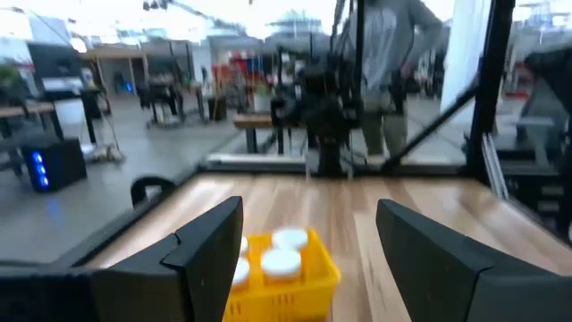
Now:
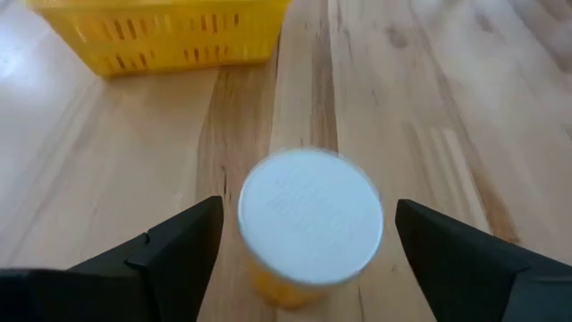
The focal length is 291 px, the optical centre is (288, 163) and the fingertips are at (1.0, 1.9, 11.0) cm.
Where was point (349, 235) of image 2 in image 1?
out of view
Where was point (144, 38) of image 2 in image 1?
[245, 312]
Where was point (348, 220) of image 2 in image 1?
out of view
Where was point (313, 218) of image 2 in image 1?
out of view
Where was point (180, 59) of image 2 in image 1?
[266, 320]
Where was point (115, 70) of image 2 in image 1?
out of view
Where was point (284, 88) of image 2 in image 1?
out of view
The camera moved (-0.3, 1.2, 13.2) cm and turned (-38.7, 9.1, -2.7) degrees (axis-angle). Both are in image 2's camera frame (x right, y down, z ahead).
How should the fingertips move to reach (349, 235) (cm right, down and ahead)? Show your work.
Match in image 1: out of view, so can't triangulate
Depth: about 9.2 cm
Right of the camera = (x - centre x) * depth / focal length = (349 - 288) * 9.2 / 291 = 1.9 cm
Down from the camera = (y - centre y) * depth / focal length = (235 - 163) * 9.2 / 291 = 2.3 cm
From the fingertips = (right, down, depth) - fingertips = (1.9, 2.3, 9.2) - (1.0, 1.9, 11.0) = (0.9, 0.4, -1.8) cm
Is that point where the fingertips would close? yes
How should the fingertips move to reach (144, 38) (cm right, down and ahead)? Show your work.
Match in image 1: (245, 312)
Lens distortion: small
Without the rotation = (245, 312) rotated by (38.7, -9.1, 2.7) degrees = (199, 101)
Disparity in y = 101 - 38 = 63 px
Pixels from centre = 101 - 163 = -62 px
Depth = (focal length * move down - pixels from centre * move ahead) / disparity = (291 * 1.2 - (-62) * 13.2) / 63 = (349.2 - (-818.4)) / 63 = 1167.6 / 63 = 18.5 cm
Right of the camera = (x - centre x) * depth / focal length = (144 - 288) * 18.5 / 291 = -9.2 cm
Down from the camera = (y - centre y) * depth / focal length = (38 - 163) * 18.5 / 291 = -7.9 cm
From the fingertips = (right, down, depth) - fingertips = (-9.2, -7.9, 18.5) - (1.0, 1.9, 11.0) = (-10.2, -9.8, 7.5) cm
Is that point where the fingertips would close? no
